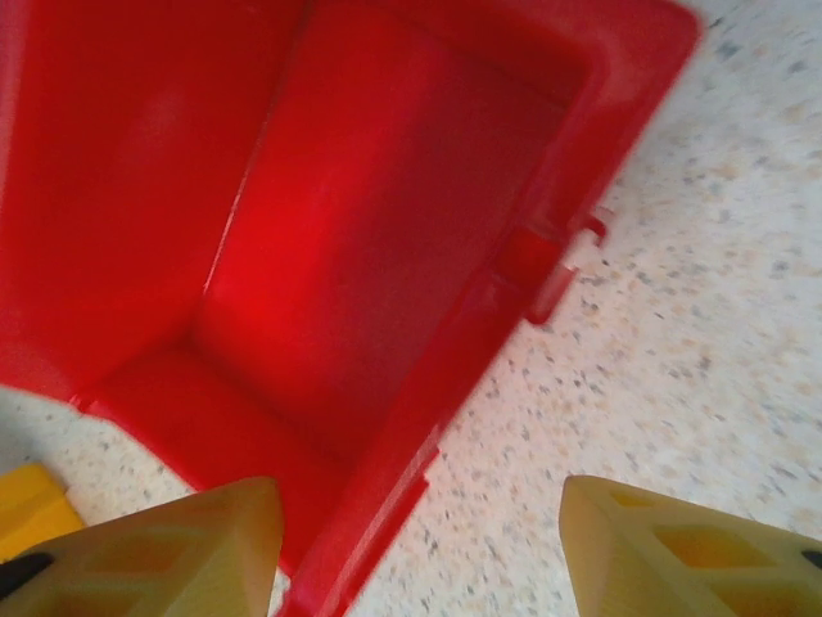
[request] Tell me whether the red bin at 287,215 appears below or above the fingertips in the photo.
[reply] above
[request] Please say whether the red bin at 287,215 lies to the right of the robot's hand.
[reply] no
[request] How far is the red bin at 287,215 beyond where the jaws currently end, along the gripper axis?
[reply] 10.3 centimeters
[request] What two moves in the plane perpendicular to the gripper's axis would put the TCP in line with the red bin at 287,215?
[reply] left 4.6 centimeters / up 2.6 centimeters
